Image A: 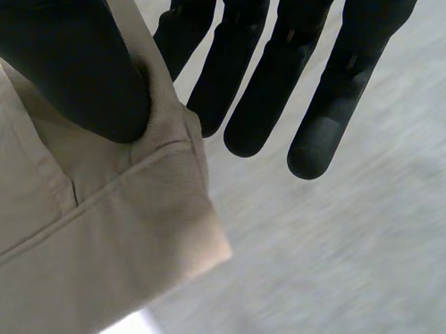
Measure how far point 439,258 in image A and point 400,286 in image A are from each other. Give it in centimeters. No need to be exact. ~7 centimetres
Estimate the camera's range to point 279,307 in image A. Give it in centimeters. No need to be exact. ~63 centimetres
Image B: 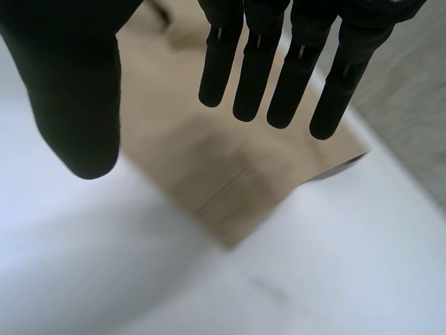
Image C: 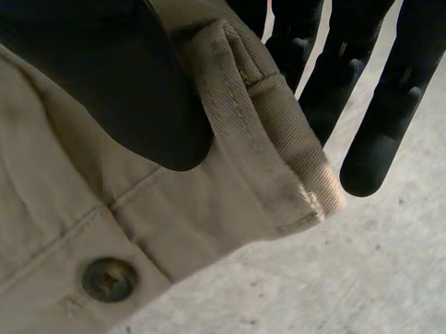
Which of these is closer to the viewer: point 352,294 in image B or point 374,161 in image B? Point 352,294 in image B
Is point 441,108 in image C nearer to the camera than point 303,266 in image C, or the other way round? Point 303,266 in image C
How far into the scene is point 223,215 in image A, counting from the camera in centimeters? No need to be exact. ~67 centimetres
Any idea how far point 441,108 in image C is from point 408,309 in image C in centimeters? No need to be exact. ~51 centimetres
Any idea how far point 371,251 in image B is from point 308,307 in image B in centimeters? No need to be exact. ~15 centimetres
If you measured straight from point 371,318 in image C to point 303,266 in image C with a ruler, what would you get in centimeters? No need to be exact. ~14 centimetres
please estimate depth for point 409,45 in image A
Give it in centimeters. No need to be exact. ~62 centimetres
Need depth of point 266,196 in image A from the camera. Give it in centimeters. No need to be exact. ~66 centimetres
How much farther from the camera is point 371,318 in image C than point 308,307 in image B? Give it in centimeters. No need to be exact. 32 centimetres
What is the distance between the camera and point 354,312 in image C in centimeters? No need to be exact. ~57 centimetres
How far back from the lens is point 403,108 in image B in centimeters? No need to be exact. ~57 centimetres
